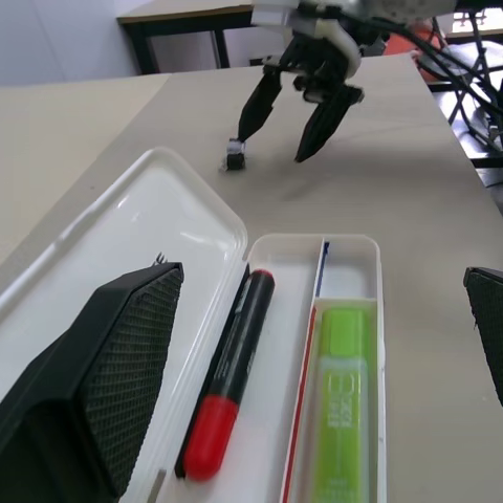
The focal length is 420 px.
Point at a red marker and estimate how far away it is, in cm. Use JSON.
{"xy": [217, 414], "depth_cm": 18.7}
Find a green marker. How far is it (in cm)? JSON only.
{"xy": [341, 476], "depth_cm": 16.5}
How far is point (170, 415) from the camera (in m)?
0.18
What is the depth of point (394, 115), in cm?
46.4
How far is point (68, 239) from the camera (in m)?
0.18
